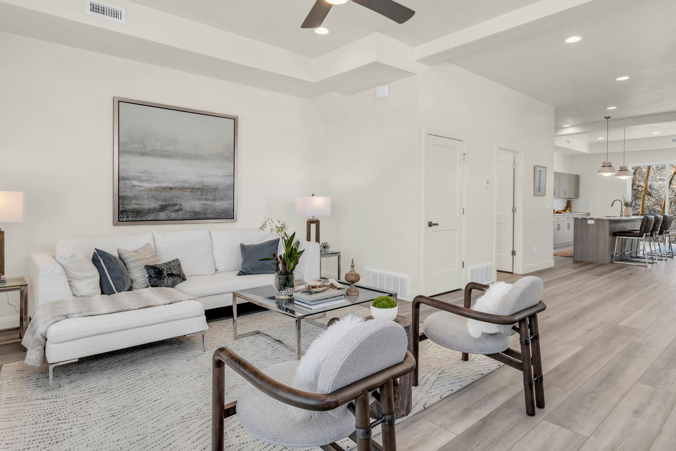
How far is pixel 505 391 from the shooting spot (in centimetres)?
254

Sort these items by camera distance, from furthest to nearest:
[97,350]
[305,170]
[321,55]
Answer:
1. [305,170]
2. [321,55]
3. [97,350]

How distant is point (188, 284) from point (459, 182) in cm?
345

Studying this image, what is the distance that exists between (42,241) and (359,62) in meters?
3.57

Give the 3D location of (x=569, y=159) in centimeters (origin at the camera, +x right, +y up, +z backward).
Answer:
(722, 208, -1203)

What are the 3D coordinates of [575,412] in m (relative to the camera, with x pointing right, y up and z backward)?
(1.35, -1.06, -2.26)

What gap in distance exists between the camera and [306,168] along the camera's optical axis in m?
5.74

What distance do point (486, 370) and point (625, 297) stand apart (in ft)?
10.4

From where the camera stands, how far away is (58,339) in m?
2.71

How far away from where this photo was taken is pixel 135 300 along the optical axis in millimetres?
3224

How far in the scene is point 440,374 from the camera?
282 cm

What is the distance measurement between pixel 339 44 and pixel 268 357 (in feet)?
10.9

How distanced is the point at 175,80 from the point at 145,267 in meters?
2.12

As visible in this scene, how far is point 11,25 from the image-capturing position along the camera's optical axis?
138 inches

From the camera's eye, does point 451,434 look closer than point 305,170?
Yes

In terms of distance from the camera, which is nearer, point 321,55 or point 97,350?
point 97,350

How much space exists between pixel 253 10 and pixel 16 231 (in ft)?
9.61

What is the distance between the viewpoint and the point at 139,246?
4.13 metres

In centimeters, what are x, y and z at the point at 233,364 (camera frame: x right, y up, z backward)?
(-38, -51, -153)

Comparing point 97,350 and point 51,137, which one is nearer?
point 97,350

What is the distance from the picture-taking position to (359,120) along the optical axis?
5353 mm

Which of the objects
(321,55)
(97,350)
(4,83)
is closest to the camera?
(97,350)

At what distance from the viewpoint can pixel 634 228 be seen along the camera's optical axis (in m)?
8.46
